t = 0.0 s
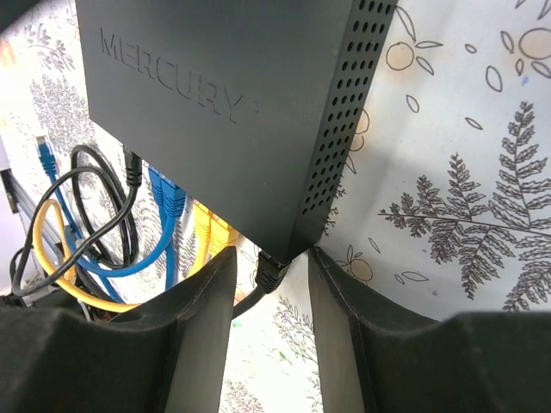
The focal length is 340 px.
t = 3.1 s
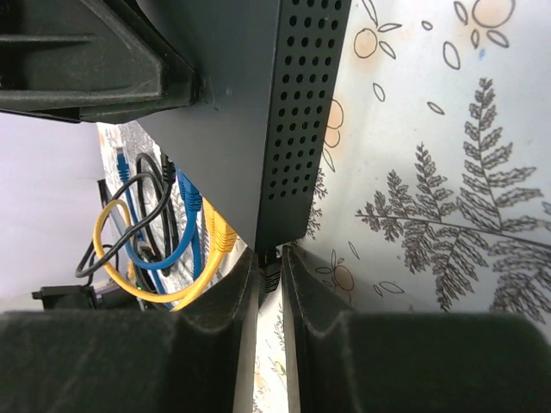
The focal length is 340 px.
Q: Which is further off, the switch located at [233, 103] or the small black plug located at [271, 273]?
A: The small black plug sits farther back.
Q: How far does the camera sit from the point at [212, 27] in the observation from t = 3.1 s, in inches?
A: Around 4.6 inches.
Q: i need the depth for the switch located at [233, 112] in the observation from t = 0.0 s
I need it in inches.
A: It's roughly 4.7 inches from the lens.
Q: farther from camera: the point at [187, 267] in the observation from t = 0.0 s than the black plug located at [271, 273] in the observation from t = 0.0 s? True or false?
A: true
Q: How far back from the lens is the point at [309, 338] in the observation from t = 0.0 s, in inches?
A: Roughly 6.9 inches from the viewpoint.
